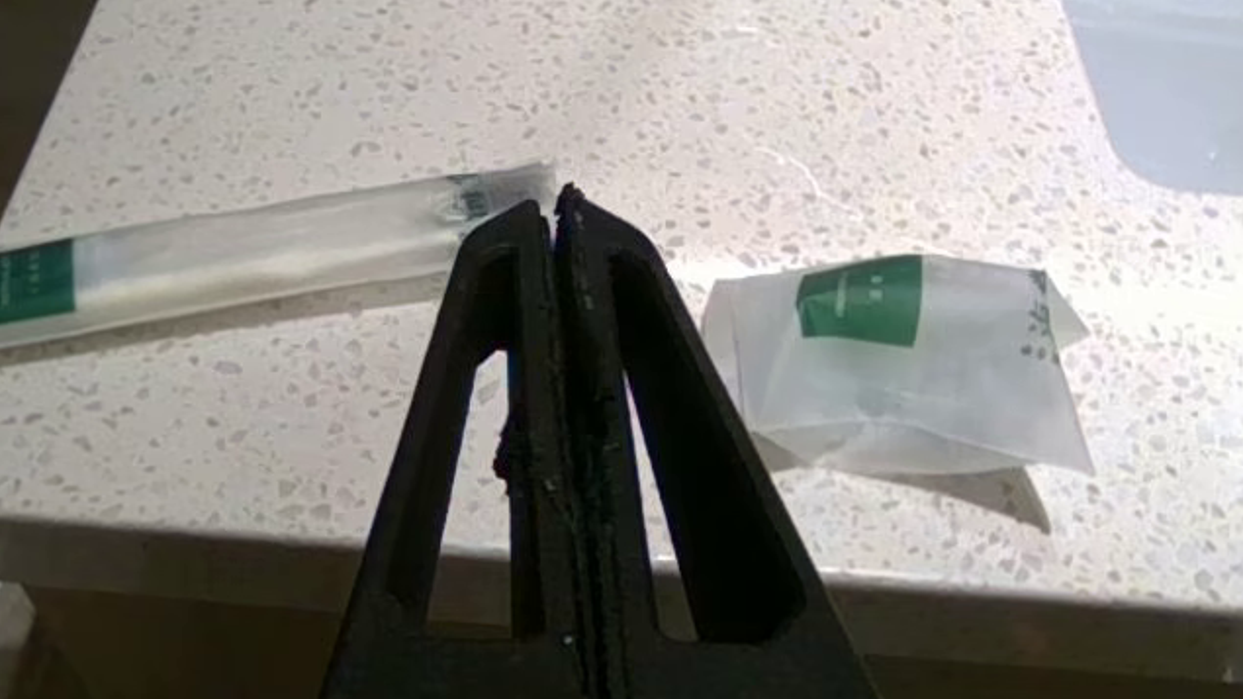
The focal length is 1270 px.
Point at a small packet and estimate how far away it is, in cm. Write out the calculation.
Position in the image: (885, 355)
Opposite edges: (893, 257), (899, 475)
Span in the image = √((899 - 893)² + (475 - 257)²) = 218 px
Real span ≈ 5.1 cm
Depth = focal length × real span / span in the image = 1270 × 5.1 / 218 = 29.7 cm
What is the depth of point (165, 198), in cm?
36.1
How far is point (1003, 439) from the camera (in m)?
0.277
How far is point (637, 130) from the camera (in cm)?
37.3
